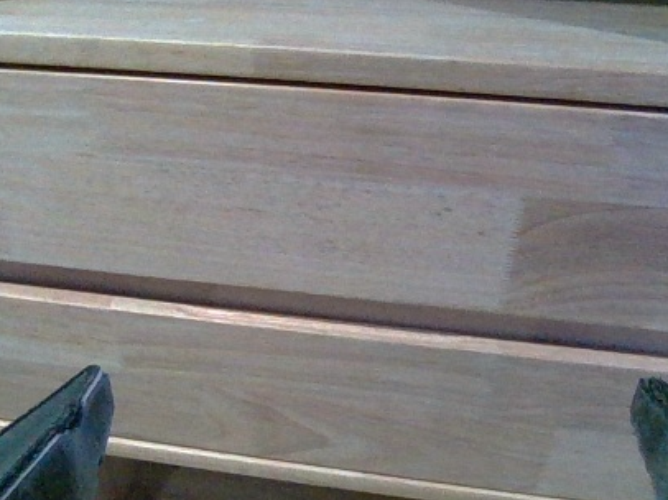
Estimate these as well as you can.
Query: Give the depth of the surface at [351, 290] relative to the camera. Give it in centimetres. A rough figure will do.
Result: 40 centimetres
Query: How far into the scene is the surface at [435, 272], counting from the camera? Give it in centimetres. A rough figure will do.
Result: 39 centimetres
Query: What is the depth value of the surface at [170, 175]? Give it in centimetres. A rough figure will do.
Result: 38 centimetres
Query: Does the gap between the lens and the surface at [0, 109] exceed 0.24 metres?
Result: yes
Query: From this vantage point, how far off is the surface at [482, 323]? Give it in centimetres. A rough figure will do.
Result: 41 centimetres
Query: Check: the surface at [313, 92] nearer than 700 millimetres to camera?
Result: yes
